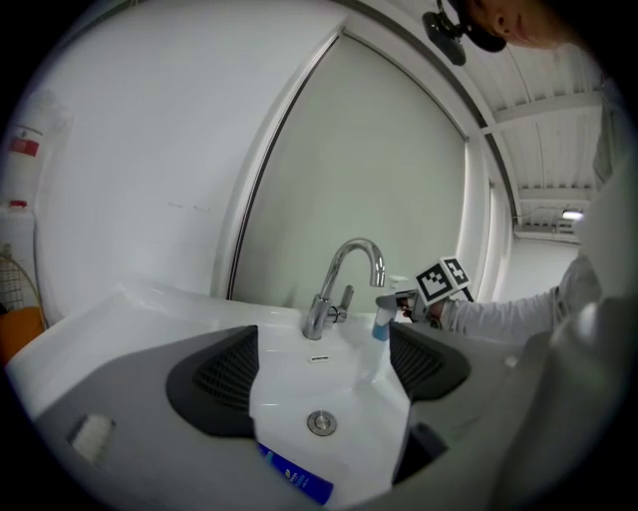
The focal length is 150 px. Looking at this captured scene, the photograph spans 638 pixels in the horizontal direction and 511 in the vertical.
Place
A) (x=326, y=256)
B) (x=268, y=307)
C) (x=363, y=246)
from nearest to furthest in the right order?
(x=363, y=246) → (x=268, y=307) → (x=326, y=256)

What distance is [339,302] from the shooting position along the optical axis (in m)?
0.60

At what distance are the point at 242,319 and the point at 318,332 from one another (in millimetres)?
181

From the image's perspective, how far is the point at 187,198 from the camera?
25.6cm

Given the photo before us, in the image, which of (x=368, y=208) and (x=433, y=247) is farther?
(x=433, y=247)

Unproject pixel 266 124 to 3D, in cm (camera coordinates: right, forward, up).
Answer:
(-15.3, 32.6, 36.3)

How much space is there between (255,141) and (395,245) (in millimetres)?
687

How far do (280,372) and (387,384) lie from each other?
0.33 m

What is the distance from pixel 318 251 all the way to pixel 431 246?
2.435 feet

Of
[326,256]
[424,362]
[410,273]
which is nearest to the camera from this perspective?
[424,362]

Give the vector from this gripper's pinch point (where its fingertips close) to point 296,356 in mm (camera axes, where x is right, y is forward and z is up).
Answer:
(-61, 166, -161)

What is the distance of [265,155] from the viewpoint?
0.43 metres

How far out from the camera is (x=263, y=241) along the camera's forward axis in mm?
468

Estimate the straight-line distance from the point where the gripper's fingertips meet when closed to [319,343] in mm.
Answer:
263

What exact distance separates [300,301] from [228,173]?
0.46 meters

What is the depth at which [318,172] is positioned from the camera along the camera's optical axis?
50.7cm

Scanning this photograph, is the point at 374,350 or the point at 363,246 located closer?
the point at 363,246

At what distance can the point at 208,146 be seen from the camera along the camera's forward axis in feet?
0.83

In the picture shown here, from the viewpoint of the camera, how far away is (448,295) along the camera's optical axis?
0.19 m

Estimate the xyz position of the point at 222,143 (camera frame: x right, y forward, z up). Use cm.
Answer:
(-22.9, 26.3, 25.8)

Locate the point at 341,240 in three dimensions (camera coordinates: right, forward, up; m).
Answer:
(0.076, 0.571, 0.055)

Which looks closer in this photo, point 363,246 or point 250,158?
point 363,246

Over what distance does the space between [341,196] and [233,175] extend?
0.38 metres

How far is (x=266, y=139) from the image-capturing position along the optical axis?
0.39 m

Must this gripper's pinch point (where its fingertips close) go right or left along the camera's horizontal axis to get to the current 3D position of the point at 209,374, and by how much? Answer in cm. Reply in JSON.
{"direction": "left", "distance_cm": 4.9}

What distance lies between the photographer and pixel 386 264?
675 mm

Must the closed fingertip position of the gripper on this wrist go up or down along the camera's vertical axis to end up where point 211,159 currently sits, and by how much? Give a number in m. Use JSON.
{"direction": "up", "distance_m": 0.269}
